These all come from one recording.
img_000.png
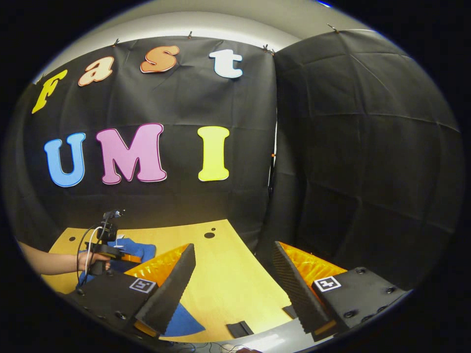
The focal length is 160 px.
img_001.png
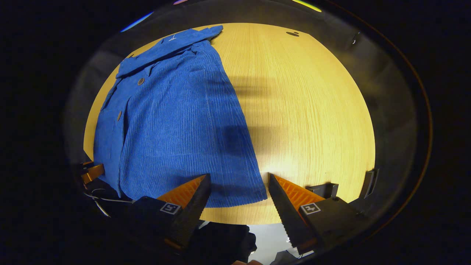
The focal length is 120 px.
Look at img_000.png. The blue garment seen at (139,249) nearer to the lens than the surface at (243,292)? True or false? False.
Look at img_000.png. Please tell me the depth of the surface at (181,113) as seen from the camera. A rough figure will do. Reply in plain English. The surface at (181,113) is at a depth of 27 inches.
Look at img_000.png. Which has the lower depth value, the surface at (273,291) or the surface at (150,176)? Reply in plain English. Between the surface at (150,176) and the surface at (273,291), the nearer to the camera turns out to be the surface at (273,291).
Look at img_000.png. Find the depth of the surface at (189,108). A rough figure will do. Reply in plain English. The surface at (189,108) lies at roughly 28 inches from the camera.
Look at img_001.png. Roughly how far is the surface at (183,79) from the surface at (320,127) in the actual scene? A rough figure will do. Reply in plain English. The vector from the surface at (183,79) to the surface at (320,127) has a length of 10 inches.
